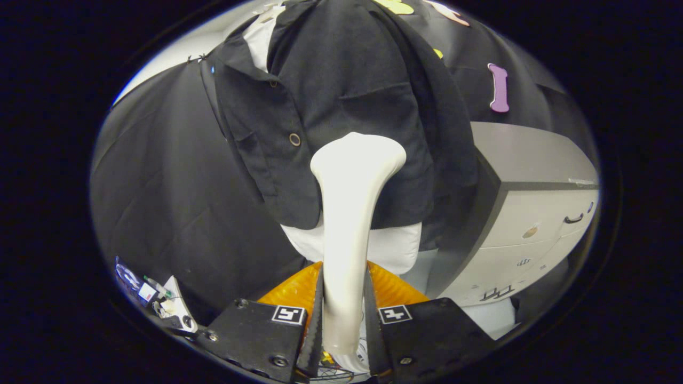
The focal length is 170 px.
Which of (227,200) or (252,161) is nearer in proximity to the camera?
(252,161)

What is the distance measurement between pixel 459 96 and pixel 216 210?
1.127m

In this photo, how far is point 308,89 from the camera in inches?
7.72

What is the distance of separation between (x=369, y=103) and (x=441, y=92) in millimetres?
106

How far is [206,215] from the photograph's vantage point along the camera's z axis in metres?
0.727

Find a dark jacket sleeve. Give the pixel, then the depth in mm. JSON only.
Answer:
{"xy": [448, 133], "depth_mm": 200}

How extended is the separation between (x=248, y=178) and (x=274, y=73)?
11.31 inches

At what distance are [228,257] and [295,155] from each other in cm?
102.6

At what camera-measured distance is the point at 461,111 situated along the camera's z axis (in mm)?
166

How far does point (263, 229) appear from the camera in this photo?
104.5 centimetres

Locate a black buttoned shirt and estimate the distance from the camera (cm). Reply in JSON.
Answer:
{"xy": [342, 106], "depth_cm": 19.8}

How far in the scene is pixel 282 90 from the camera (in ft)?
0.663

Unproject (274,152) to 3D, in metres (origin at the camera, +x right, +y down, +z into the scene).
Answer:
(-0.127, -0.085, 0.277)

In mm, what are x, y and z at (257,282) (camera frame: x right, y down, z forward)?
(-659, 747, 985)

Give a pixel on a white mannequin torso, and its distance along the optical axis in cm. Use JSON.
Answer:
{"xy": [394, 247], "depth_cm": 32.0}

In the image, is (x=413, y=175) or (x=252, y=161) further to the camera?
(x=252, y=161)

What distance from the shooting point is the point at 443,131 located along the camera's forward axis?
205 millimetres

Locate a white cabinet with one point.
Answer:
[538,213]

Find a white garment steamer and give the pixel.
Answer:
(349,213)

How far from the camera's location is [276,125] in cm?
24.3

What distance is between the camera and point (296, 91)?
20.2 cm

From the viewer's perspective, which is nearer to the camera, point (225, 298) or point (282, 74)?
point (282, 74)
